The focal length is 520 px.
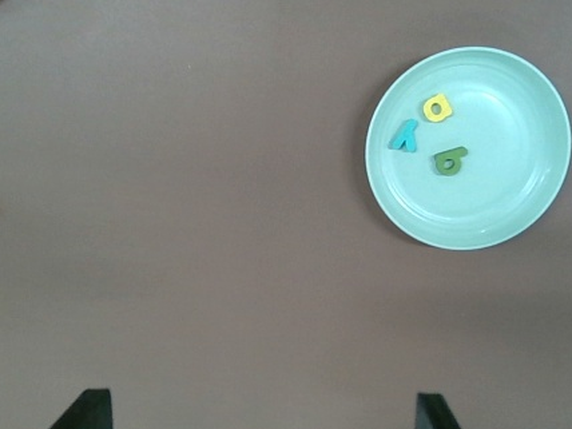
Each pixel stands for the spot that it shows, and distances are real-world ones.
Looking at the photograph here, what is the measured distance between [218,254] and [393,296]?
198mm

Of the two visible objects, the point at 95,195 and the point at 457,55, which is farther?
the point at 95,195

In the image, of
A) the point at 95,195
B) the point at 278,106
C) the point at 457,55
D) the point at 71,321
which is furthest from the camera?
the point at 71,321

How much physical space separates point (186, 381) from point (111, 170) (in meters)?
0.261

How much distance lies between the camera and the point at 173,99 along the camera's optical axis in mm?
539

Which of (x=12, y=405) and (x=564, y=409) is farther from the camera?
(x=12, y=405)

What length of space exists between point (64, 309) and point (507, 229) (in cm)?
50.0

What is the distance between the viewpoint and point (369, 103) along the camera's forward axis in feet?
1.717

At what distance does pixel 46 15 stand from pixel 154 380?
419mm

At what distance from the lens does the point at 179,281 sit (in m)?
0.586

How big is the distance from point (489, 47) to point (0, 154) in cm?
52.5

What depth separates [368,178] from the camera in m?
0.513

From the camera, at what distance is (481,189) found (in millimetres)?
527

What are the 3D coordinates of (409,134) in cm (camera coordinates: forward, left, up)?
(51.7, -12.5, 8.1)

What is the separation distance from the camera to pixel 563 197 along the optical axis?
526 millimetres

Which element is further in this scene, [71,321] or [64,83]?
[71,321]

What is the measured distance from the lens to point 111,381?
625mm

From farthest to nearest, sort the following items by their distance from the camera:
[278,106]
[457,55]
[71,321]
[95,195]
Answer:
1. [71,321]
2. [95,195]
3. [278,106]
4. [457,55]

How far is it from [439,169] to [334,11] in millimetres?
188

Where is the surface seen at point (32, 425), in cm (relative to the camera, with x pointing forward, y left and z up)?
(65.0, 31.6, -26.4)

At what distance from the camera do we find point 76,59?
539 millimetres

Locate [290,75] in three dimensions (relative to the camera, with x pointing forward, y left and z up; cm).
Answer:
(52.4, -0.5, 14.1)

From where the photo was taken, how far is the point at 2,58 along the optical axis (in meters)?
0.545
